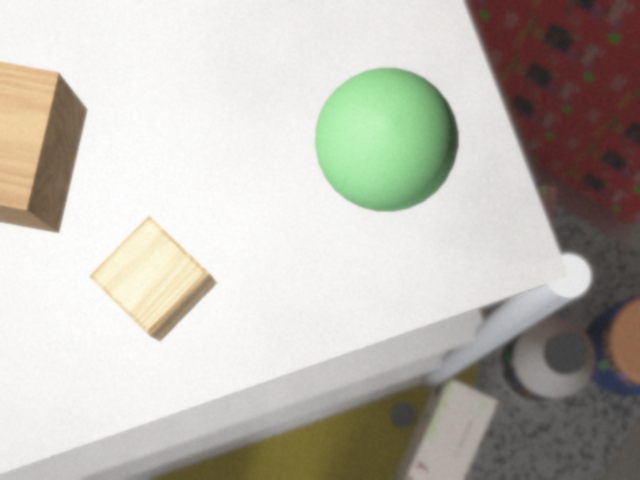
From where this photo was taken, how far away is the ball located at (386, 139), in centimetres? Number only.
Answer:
34.8
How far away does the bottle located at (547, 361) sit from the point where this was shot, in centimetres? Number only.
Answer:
87.8
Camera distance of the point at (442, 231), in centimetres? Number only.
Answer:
38.7
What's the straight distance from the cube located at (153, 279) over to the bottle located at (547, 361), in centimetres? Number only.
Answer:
56.3
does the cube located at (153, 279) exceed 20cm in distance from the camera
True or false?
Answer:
true
